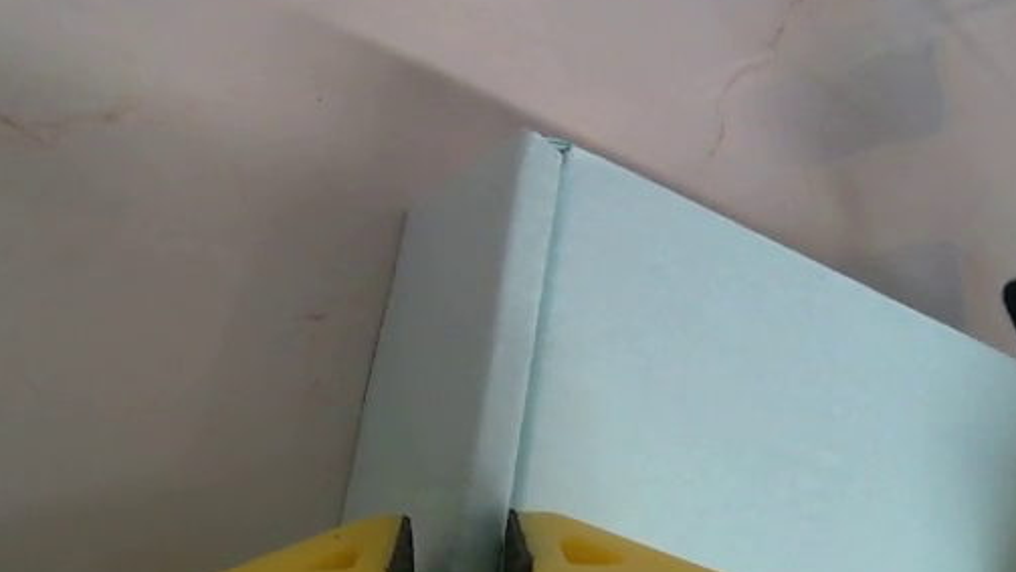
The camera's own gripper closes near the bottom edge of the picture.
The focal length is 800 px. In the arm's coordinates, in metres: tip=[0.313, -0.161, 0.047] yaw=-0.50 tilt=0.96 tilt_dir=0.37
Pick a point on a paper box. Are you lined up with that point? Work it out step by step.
Paper box: at (748, 463)
Spot straight below the gripper: (458, 555)
Offset right in the image: about 0.044 m
Offset up in the image: about 0.009 m
Image right, in the arm's axes = (cos(yaw), sin(yaw)) = (cos(-0.50), sin(-0.50)) = (0.878, -0.479)
Image up, in the arm's axes = (-sin(yaw), cos(yaw)) = (0.479, 0.878)
Move = offset right * image right + offset up * image up = 0.044 * (0.878, -0.479) + 0.009 * (0.479, 0.878) = (0.043, -0.013) m
Goal = tip + move = (0.313, -0.161) + (0.043, -0.013) = (0.356, -0.174) m
Distance to move = sqrt(0.043^2 + (-0.013)^2) = 0.045 m
Lined up (within 0.02 m)? 0.045 >= 0.02, so no
